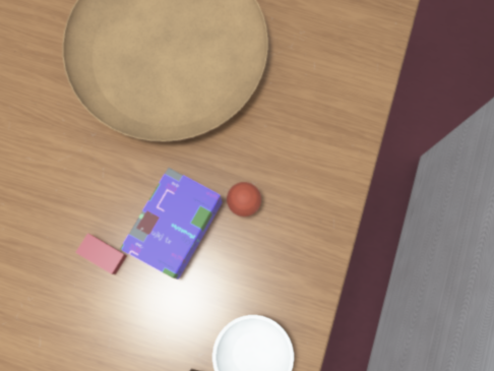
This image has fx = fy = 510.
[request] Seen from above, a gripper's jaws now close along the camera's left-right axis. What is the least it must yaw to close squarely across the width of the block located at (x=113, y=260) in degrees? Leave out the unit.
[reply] 61
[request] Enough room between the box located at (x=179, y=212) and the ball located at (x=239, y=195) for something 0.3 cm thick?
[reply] yep
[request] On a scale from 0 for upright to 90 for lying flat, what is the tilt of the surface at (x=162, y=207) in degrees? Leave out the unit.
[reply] 90
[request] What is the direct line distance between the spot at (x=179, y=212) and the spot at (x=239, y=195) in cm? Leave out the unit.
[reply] 7.3
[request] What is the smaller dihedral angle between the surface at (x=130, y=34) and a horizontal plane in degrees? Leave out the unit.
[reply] 0
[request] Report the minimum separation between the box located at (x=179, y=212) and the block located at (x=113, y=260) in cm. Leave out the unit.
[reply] 0.5
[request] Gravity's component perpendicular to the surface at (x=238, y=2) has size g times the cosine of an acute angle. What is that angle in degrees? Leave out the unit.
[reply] 38
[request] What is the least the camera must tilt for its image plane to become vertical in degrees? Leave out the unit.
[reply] 77
